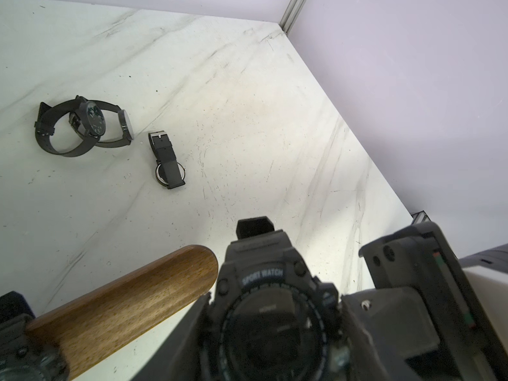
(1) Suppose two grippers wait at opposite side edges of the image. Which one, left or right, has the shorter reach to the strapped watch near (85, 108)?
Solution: left
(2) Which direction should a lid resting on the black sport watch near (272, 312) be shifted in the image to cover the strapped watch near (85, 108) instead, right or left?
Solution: left
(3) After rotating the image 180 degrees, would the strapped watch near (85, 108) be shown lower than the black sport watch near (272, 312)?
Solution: yes
